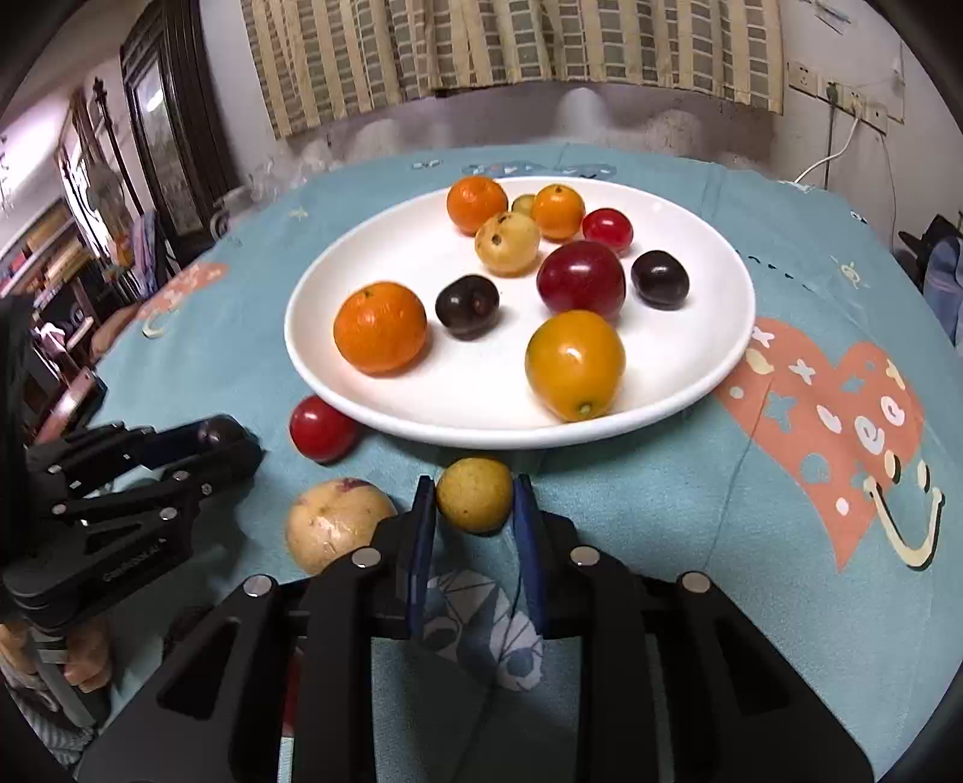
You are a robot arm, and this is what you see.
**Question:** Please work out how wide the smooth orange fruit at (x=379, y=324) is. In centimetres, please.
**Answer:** 4.4 centimeters

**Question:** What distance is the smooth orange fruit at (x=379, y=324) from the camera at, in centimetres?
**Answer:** 15.3 centimeters

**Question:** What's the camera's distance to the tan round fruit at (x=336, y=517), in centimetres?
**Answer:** 10.4 centimeters

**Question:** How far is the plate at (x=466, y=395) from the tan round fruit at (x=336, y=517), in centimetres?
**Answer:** 7.7 centimeters

